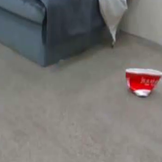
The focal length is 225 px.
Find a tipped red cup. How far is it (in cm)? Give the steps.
Position in the image: (143, 80)
Edge pixels: (126, 82), (157, 83)
Apparent size = sqrt((157 - 126)^2 + (83 - 82)^2) = 31 px
Physical size ≈ 12.9 cm
Distance from the camera = focal length * physical size / apparent size = 225 * 12.9 / 31 = 93.6 cm
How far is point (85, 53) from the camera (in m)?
1.282
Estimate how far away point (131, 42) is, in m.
1.447
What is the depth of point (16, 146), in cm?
70.6
